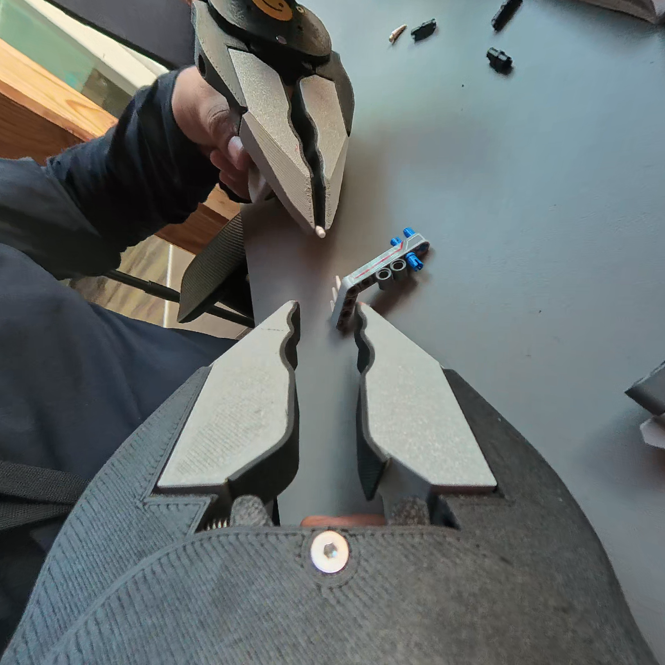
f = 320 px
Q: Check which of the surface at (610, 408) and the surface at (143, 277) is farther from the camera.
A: I'd go with the surface at (143, 277).
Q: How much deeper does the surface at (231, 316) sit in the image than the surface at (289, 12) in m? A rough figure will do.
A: Approximately 0.74 metres.
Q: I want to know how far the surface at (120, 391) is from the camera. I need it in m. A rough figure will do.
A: Its depth is about 0.23 metres.
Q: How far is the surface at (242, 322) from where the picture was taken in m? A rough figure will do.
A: 0.97 metres.
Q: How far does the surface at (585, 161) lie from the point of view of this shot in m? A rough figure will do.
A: It's roughly 0.12 metres from the lens.
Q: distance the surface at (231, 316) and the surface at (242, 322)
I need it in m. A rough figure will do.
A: Somewhere around 0.04 metres.
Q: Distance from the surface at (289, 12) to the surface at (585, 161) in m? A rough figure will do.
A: It comes to 0.19 metres.
